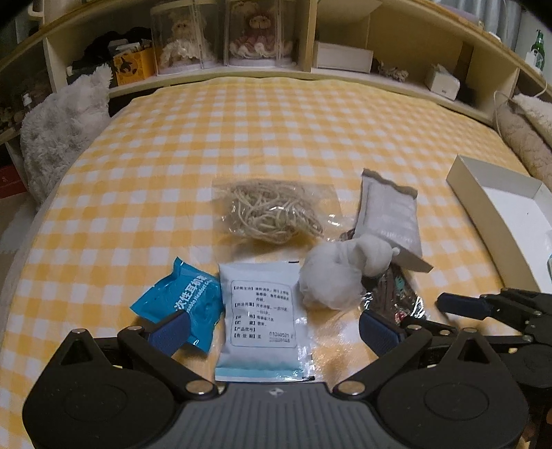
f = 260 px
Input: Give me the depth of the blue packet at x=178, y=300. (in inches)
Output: 7in from the camera.
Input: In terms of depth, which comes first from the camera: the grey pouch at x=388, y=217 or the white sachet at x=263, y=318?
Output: The white sachet is in front.
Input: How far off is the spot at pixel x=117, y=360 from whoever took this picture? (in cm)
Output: Estimated at 8cm.
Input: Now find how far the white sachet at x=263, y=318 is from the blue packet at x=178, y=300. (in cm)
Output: Roughly 6cm.
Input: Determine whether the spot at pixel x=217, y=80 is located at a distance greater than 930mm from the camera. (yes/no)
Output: No.
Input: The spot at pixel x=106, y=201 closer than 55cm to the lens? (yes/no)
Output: Yes.
